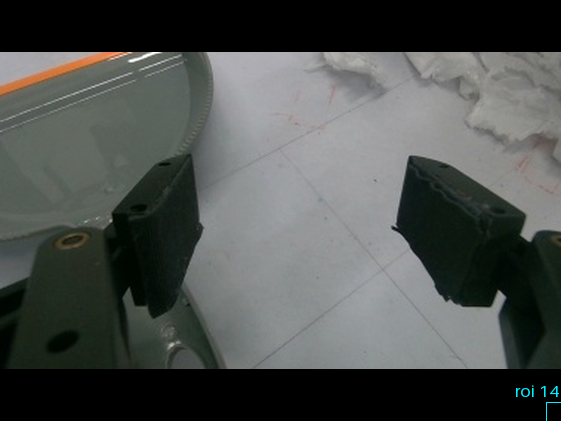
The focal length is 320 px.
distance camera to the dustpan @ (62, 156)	19.0 centimeters
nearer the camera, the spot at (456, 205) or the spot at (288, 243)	the spot at (456, 205)
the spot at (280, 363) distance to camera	14.3 centimeters
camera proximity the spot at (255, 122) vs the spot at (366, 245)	the spot at (366, 245)
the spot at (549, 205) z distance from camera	18.5 centimeters
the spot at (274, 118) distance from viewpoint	21.2 centimeters
